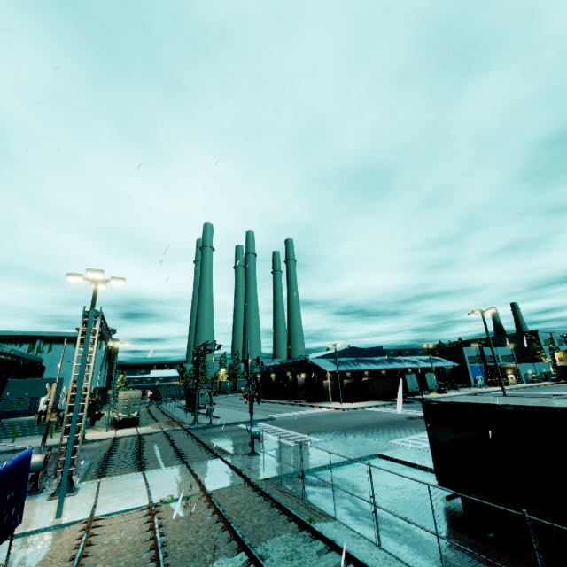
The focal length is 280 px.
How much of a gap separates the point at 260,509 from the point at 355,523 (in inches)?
139

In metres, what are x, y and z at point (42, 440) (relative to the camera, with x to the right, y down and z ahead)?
(-12.24, 8.00, 14.42)

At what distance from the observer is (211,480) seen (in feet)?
46.5

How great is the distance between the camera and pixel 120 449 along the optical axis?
2312cm

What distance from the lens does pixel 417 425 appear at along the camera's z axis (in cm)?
2681

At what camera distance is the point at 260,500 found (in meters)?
11.6

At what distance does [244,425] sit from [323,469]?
19316mm

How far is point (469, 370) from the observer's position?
7519 cm

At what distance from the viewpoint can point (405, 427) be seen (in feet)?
86.3

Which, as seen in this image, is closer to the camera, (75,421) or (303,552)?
(303,552)

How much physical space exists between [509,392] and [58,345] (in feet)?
293

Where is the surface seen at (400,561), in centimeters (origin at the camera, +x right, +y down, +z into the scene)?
(308, 735, 750)

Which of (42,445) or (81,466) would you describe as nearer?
(42,445)

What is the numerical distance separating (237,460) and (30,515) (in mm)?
9721

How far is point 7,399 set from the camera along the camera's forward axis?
38.8 metres

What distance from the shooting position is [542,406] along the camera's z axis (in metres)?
7.75

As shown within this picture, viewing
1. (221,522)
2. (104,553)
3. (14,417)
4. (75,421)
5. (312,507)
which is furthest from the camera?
(14,417)

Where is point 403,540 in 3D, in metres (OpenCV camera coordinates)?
(3.62, 7.76, 8.55)

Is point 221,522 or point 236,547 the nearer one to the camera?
point 236,547

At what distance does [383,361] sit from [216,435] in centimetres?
4450

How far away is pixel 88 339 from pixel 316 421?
88.8 feet

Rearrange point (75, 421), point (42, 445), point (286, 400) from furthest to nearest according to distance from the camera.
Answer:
point (286, 400), point (42, 445), point (75, 421)

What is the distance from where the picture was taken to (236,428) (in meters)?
31.0
